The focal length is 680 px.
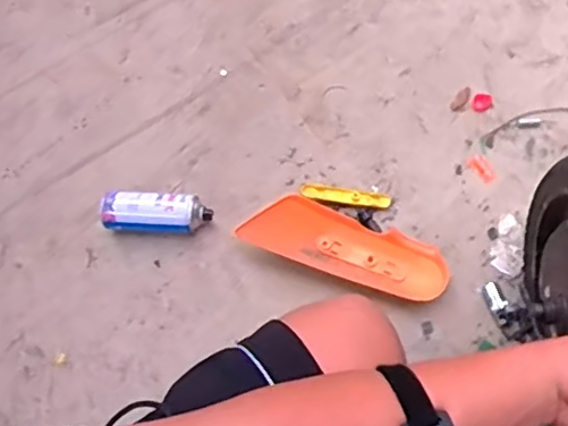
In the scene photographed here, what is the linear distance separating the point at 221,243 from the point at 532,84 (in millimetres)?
651

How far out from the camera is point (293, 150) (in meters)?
1.23

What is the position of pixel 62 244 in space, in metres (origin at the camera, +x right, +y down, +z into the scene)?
(-0.384, 0.054, 1.193)

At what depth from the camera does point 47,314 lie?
1161 millimetres

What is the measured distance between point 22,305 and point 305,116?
1.965 ft

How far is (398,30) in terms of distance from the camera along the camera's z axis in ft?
4.31

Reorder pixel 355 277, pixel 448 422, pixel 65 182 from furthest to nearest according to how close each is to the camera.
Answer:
pixel 65 182 → pixel 355 277 → pixel 448 422

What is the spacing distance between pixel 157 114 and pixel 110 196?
0.20 metres

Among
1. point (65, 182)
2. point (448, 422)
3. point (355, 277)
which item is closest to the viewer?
point (448, 422)

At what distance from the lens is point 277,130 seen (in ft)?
4.10

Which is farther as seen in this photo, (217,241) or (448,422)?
(217,241)

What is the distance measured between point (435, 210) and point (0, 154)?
31.61 inches

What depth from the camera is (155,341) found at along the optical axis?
3.709ft

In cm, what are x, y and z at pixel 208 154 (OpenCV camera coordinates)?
(-13.9, -10.7, 124.8)

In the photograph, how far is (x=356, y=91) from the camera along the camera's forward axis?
1.27 meters

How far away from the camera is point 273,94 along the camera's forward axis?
1285 millimetres

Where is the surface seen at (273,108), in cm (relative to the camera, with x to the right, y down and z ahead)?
(-1.9, -19.7, 127.2)

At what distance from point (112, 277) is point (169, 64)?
434 millimetres

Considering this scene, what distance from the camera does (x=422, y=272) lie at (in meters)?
1.11

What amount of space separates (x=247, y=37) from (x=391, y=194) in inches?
16.94

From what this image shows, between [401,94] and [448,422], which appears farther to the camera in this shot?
[401,94]

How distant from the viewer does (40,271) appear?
1184 millimetres

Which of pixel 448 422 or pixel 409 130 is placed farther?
pixel 409 130
